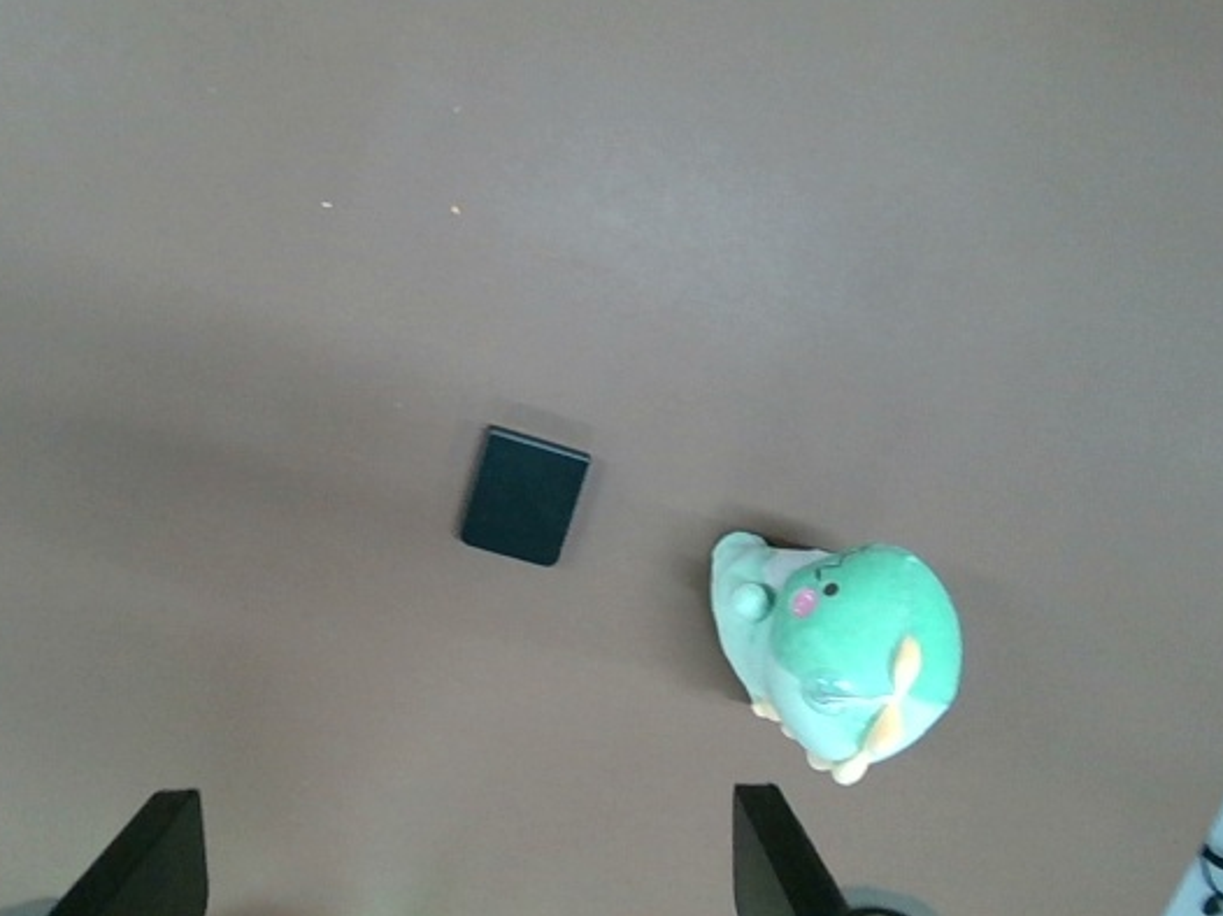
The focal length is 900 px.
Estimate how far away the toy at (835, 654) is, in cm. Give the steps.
Physical size ≈ 12.5 cm
Edge pixels: (835, 554), (835, 779)
Apparent size = 779 − 554 = 225 px
Distance from the camera = focal length × physical size ÷ apparent size = 900 × 12.5 ÷ 225 = 50.0 cm
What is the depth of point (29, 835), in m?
0.676
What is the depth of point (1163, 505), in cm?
63.7
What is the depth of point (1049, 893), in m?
0.704
